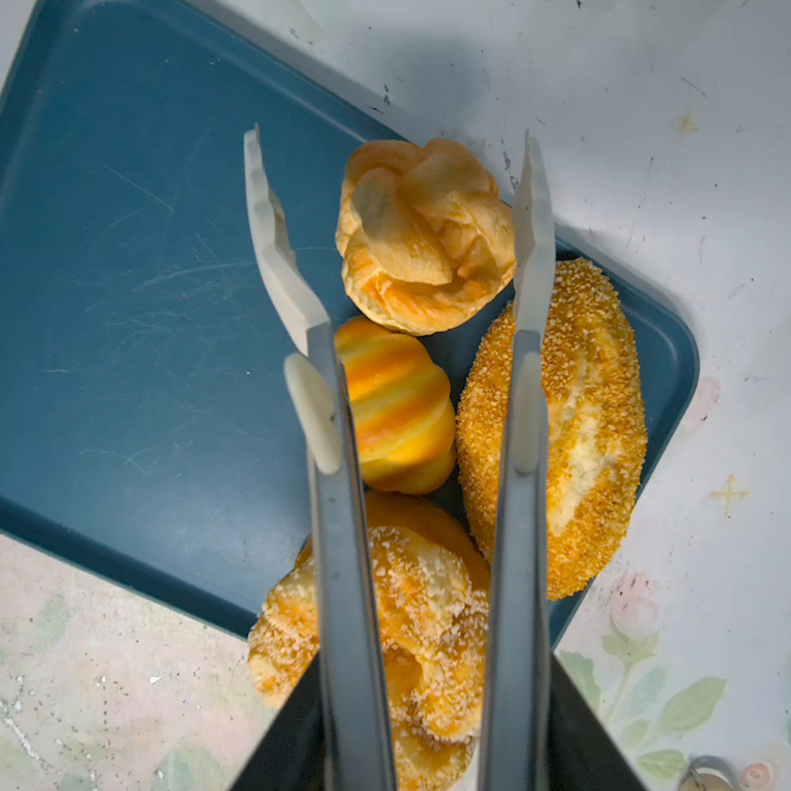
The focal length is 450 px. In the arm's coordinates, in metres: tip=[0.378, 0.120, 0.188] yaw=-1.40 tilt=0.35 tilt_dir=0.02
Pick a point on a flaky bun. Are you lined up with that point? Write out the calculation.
Flaky bun: at (424, 234)
Going straight down, the gripper lands at: (406, 487)
Error right in the image ≈ 0.008 m
Error up in the image ≈ 0.109 m
Image right, in the arm's axes = (cos(yaw), sin(yaw)) = (cos(-1.40), sin(-1.40)) = (0.170, -0.985)
Image up, in the arm's axes = (-sin(yaw), cos(yaw)) = (0.985, 0.170)
Move = error right × image right + error up × image up = 0.008 × (0.170, -0.985) + 0.109 × (0.985, 0.170) = (0.109, 0.011) m
Target = tip + move = (0.378, 0.120) + (0.109, 0.011) = (0.487, 0.131) m
Distance to move = √(0.109² + 0.011²) = 0.110 m
Lined up (within 0.02 m)? 0.110 ≥ 0.02, so no
